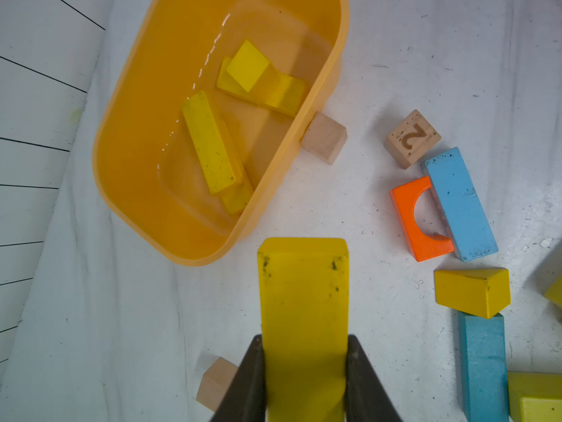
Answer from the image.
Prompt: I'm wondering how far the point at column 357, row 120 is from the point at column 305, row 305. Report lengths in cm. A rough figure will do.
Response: It comes to 19 cm.

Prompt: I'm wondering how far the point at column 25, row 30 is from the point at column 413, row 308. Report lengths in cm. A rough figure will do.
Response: It comes to 47 cm.

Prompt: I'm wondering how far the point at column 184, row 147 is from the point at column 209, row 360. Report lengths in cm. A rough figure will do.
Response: It comes to 23 cm.

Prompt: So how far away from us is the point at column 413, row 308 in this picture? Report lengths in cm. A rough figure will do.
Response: About 21 cm from the camera.

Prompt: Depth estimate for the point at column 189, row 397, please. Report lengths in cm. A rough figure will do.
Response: That's 29 cm.

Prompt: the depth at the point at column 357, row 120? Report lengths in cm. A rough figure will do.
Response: The point at column 357, row 120 sits about 22 cm away.

